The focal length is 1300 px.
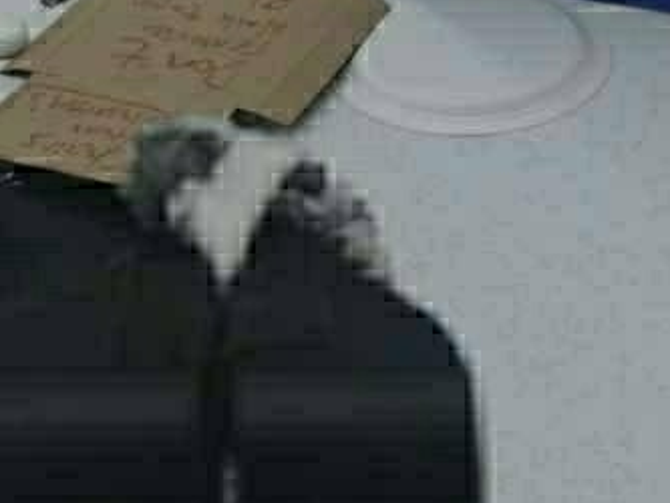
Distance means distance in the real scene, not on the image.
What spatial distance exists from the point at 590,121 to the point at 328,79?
0.192 metres

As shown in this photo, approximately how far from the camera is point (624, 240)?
2.723 feet

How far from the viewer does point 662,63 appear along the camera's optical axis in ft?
3.197

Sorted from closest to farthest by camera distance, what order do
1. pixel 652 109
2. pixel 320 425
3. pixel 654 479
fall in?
pixel 320 425 < pixel 654 479 < pixel 652 109

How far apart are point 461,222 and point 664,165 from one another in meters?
0.148

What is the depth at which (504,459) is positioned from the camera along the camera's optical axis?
706mm

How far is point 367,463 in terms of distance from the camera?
107 mm

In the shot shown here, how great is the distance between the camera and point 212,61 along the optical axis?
989mm

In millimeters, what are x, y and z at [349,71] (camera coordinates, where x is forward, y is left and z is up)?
(989, -10, 138)

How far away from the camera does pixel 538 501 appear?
685mm

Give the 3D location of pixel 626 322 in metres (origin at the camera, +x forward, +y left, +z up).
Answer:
(0.776, -0.171, -0.042)

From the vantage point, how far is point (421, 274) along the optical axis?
82.0 cm

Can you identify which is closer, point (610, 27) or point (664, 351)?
point (664, 351)

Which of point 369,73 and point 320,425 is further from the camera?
point 369,73

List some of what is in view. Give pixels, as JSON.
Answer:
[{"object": "cloth", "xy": [178, 163]}]

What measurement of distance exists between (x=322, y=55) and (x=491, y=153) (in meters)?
0.161

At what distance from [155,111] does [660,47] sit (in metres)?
0.388

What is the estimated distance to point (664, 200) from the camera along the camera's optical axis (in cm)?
85.6
